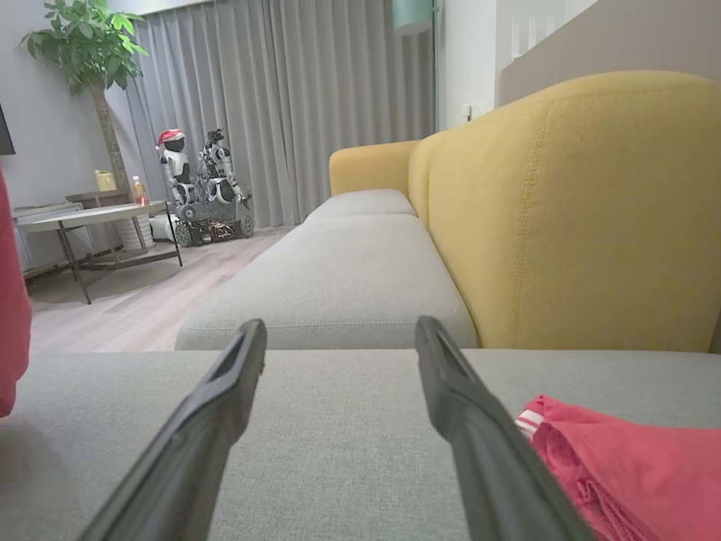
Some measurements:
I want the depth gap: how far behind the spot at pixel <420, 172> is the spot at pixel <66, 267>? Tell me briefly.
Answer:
Around 0.82 m deeper.
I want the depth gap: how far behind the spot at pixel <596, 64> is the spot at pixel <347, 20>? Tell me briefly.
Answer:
Around 2.50 m deeper.
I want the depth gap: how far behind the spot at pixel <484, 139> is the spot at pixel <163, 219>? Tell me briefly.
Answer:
Around 2.66 m deeper.
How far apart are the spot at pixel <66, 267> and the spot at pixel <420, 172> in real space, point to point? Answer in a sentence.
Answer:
I'd say 2.63 m.
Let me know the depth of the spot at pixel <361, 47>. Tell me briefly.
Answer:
Around 3.46 m.
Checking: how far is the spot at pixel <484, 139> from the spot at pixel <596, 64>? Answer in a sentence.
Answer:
The distance is about 0.46 m.
